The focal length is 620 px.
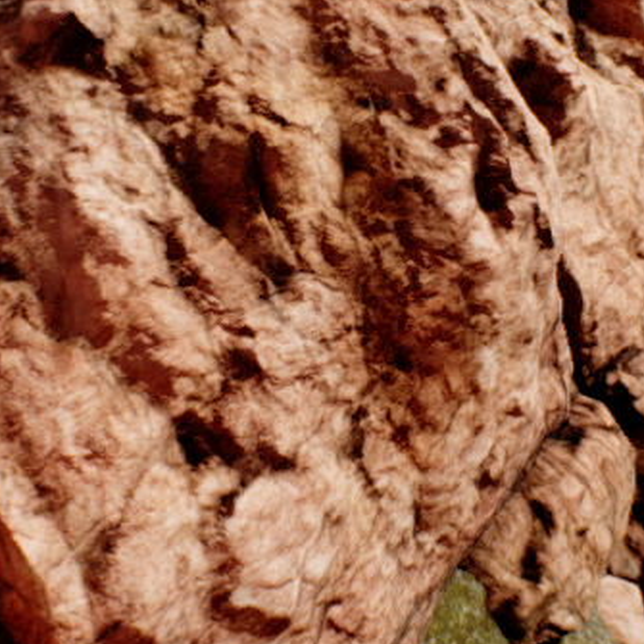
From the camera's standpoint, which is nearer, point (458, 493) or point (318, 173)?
point (318, 173)

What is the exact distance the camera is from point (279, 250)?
514 centimetres

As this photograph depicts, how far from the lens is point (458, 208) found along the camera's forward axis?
16.4 ft

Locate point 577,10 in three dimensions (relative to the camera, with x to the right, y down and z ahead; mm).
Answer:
(4104, -4995, 9069)

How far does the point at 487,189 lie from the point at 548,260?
88 cm

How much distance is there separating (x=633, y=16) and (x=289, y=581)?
940 cm

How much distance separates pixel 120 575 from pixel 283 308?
7.32ft

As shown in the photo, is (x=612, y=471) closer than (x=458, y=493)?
No

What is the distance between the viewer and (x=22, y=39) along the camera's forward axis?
216 inches

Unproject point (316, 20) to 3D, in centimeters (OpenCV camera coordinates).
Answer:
(-5, -291, 557)

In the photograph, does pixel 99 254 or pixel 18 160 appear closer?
pixel 99 254

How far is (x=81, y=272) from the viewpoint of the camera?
497cm

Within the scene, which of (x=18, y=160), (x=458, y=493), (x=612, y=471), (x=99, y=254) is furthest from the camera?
(x=612, y=471)

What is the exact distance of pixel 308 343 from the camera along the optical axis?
507 cm

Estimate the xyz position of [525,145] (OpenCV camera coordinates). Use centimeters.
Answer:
(183, -159, 525)

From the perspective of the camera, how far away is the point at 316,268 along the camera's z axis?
5.14m

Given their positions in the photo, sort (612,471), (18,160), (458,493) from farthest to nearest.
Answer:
(612,471) > (458,493) > (18,160)

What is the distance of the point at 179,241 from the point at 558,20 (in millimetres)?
7352

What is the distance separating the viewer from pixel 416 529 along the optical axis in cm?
584

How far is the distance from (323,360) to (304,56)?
284 cm

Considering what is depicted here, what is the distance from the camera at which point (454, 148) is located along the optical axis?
202 inches

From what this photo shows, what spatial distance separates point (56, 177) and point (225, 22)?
7.09 feet

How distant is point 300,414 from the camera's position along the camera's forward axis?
5.08 metres
